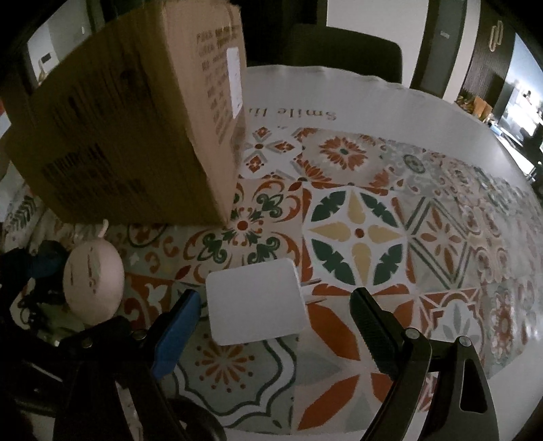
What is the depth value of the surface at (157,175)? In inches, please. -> Measured from the camera, the surface at (157,175) is 3.9 in away.
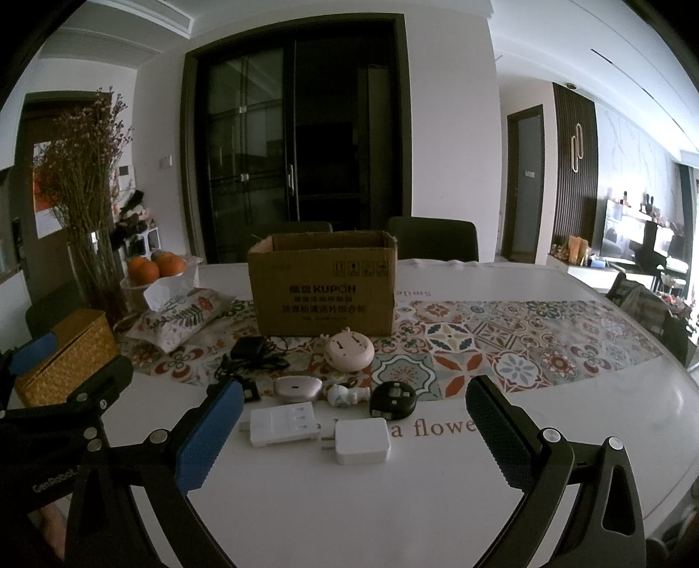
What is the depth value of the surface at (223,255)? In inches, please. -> Measured from the camera, the surface at (223,255) is 72.5 in away.
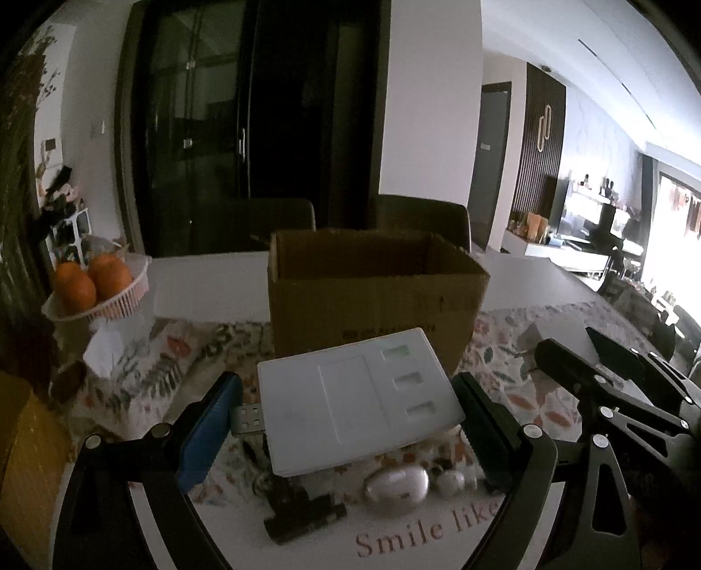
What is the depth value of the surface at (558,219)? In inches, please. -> Measured from the camera, the surface at (558,219) is 98.9 in away.
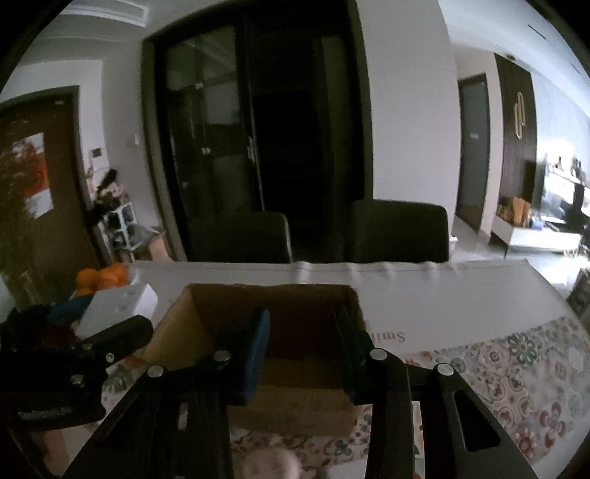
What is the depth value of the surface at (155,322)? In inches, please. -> Measured from the camera, the surface at (155,322) is 17.0 in away.
